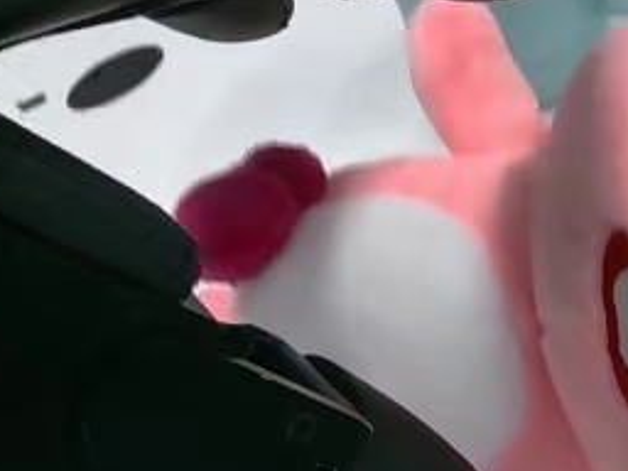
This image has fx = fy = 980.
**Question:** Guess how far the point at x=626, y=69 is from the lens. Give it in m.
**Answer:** 0.16 m.

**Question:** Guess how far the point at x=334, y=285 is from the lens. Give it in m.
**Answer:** 0.17 m.

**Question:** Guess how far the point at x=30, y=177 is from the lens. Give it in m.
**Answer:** 0.10 m.

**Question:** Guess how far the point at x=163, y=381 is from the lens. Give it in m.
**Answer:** 0.10 m.

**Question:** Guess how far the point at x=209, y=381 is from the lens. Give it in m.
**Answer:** 0.10 m.

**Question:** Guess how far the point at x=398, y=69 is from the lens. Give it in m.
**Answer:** 0.40 m.

